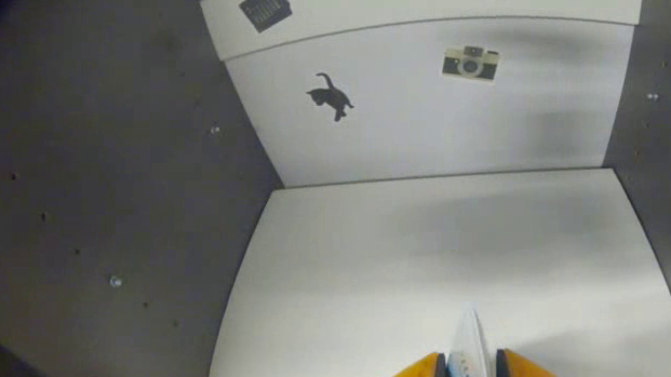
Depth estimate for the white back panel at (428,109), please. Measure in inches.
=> 11.4
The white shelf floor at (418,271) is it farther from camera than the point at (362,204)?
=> no
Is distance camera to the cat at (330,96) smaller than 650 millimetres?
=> yes
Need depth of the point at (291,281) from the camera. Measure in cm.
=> 28.2
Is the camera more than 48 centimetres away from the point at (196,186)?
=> no
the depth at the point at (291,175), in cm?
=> 38.1
